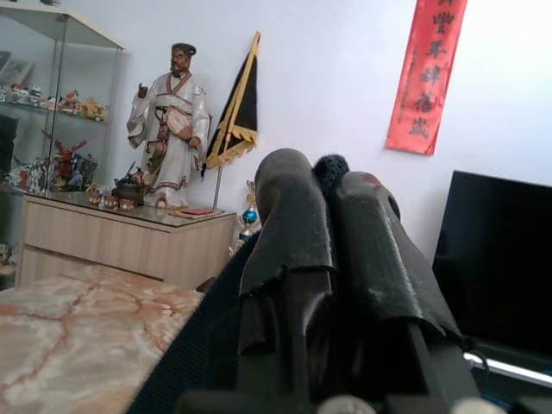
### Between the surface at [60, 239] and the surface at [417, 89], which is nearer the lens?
Of the surface at [417, 89] and the surface at [60, 239], the shallower in depth is the surface at [60, 239].

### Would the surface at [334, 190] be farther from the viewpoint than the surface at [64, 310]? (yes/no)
no

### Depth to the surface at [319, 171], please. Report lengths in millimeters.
The depth at the surface at [319, 171] is 91 mm.

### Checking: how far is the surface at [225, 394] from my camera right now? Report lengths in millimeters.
The image puts the surface at [225, 394] at a depth of 56 mm.

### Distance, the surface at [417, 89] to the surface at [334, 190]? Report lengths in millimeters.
From the surface at [417, 89] to the surface at [334, 190] it is 1658 mm.

